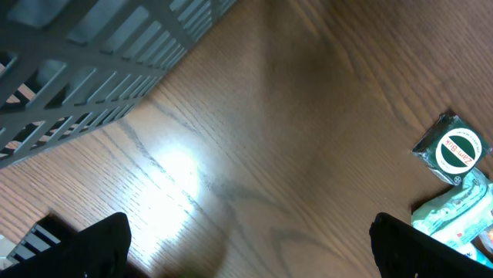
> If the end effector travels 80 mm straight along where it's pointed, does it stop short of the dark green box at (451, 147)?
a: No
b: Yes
b
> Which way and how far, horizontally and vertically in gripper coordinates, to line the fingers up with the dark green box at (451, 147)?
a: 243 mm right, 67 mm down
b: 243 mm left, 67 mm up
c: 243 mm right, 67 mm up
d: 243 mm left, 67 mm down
a
